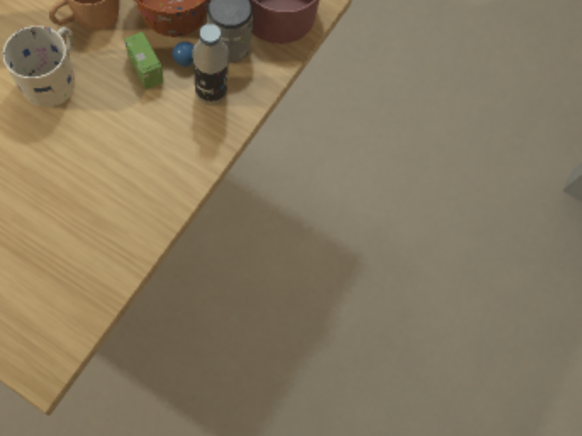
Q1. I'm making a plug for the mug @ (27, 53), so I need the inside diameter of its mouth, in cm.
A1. 9.0 cm

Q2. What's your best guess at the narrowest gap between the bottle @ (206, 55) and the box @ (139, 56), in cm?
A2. 5.4 cm

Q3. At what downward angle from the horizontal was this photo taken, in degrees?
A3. 70 degrees

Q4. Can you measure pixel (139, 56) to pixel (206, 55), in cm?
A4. 15.0 cm

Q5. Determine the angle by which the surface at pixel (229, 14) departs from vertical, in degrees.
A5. 90 degrees

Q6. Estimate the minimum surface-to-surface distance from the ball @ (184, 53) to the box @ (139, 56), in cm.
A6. 3.0 cm

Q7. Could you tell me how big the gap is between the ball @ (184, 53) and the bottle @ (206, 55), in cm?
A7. 2.6 cm

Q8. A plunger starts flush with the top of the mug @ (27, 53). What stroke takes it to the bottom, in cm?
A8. 9.3 cm

